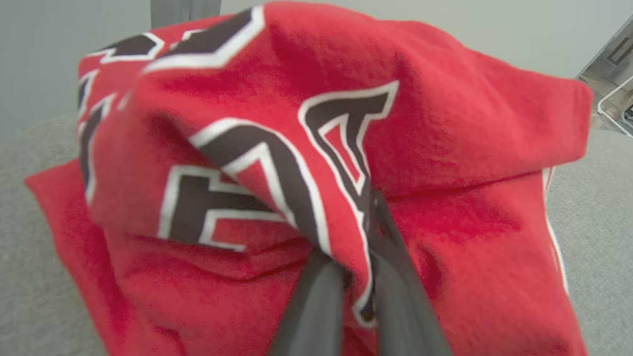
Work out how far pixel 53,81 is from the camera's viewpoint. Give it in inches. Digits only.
17.1
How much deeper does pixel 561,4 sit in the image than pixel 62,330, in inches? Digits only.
19.1
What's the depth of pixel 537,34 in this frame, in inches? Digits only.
25.3
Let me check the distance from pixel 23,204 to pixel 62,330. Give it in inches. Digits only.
3.3
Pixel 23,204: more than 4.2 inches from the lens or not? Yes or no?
yes
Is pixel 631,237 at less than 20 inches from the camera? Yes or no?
yes
